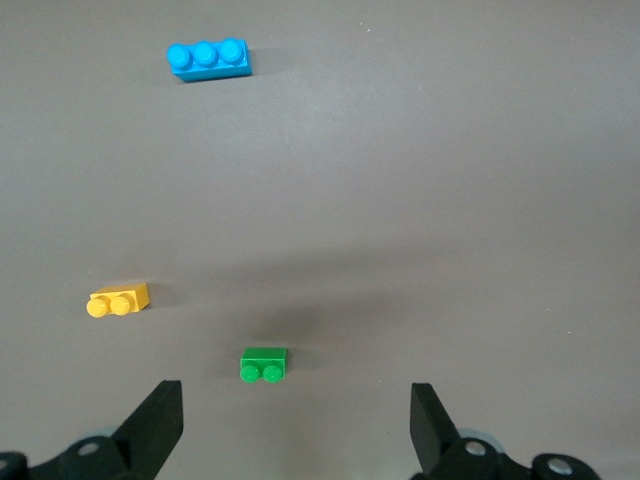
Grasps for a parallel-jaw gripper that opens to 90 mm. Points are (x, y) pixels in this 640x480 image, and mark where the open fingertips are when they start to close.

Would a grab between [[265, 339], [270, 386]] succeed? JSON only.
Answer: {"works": true}

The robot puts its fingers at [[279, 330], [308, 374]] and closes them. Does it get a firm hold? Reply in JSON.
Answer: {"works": false, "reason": "misses"}

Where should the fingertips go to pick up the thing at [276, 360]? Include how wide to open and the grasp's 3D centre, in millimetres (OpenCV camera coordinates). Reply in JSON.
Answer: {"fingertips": [[237, 364], [292, 363]], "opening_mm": 80, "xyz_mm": [-84, 174, 564]}

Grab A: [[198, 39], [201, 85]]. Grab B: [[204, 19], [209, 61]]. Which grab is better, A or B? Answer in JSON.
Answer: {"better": "A", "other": "finger_hits_object"}

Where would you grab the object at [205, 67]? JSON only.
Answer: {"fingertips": [[209, 40], [215, 81]]}

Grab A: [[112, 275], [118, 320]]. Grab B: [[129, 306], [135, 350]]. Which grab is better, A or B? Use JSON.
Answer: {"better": "A", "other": "finger_hits_object"}

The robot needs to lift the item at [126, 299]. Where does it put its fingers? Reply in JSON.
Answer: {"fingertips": [[109, 321], [130, 274]]}

